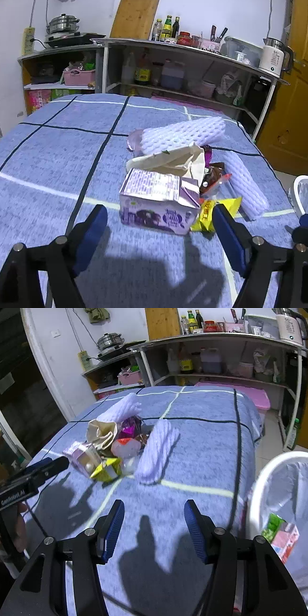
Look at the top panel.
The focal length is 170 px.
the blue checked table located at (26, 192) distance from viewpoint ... 16 cm
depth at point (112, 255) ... 13 cm
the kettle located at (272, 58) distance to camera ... 64 cm
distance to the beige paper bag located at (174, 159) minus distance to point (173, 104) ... -30 cm
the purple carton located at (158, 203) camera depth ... 14 cm
